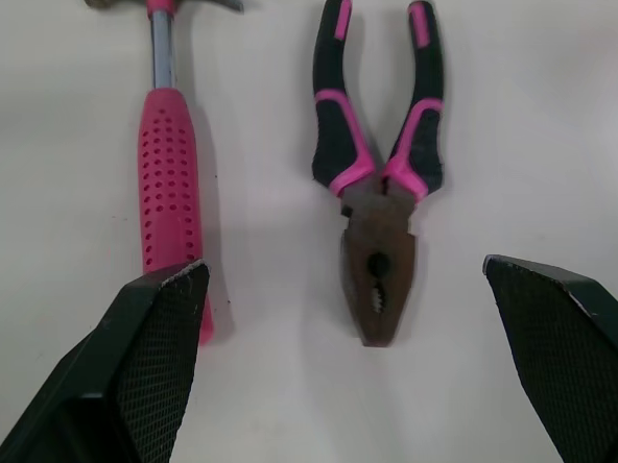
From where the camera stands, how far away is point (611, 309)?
6.6 centimetres

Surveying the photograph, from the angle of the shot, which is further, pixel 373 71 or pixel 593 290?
pixel 373 71

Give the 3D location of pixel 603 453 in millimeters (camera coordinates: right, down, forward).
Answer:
(45, 34, 61)

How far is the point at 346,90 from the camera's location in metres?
0.168

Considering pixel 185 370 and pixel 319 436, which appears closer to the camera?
pixel 185 370

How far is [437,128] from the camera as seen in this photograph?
0.531ft

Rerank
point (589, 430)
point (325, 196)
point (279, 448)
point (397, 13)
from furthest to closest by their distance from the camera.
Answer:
point (397, 13), point (325, 196), point (279, 448), point (589, 430)

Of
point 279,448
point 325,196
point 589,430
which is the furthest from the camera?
point 325,196

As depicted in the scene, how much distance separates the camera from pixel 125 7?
7.57 inches

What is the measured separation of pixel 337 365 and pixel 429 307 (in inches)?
1.58

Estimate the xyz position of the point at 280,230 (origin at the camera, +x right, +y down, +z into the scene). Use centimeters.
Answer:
(-1.1, 0.0, 15.9)

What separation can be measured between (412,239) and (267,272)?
0.054m

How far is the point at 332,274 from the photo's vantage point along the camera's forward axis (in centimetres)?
15.4

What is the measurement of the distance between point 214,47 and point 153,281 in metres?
0.147

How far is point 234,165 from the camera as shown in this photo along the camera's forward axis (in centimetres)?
16.9

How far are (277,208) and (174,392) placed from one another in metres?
0.096

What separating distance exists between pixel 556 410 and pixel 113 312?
8.0 cm

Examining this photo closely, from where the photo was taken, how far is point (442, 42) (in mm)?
196

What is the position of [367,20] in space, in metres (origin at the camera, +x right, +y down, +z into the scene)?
(0.029, -0.103, 0.201)

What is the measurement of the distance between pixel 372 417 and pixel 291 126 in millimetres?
119

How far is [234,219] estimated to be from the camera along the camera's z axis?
0.160m

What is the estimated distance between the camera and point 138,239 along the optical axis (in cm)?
15.4

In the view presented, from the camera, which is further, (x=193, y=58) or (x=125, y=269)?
(x=193, y=58)
